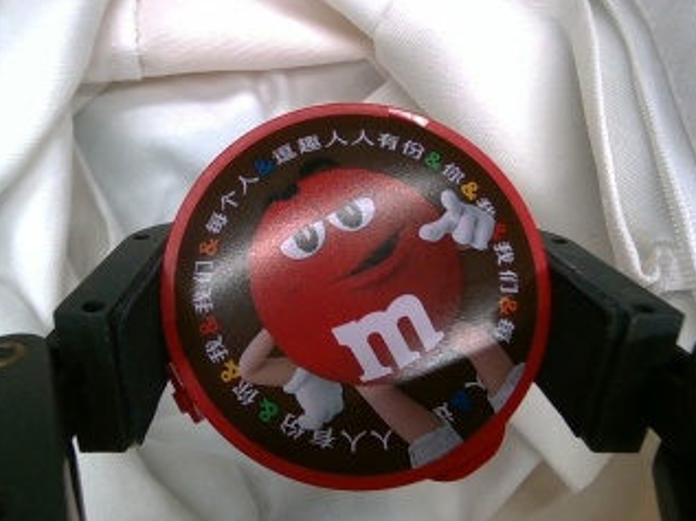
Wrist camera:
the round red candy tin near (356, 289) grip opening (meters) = 0.06
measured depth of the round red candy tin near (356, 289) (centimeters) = 7
